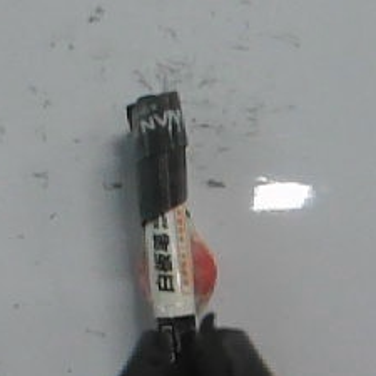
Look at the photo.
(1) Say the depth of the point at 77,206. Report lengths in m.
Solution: 0.324 metres from the camera.
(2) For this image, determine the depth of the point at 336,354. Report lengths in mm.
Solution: About 326 millimetres.
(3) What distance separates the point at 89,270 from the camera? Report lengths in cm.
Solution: Roughly 32.3 centimetres from the viewpoint.
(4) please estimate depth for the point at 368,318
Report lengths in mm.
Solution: The point at 368,318 sits about 326 millimetres away.
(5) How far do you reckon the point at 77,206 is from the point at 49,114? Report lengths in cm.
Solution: Approximately 3.8 centimetres.
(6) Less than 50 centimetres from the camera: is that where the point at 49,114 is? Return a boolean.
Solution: True
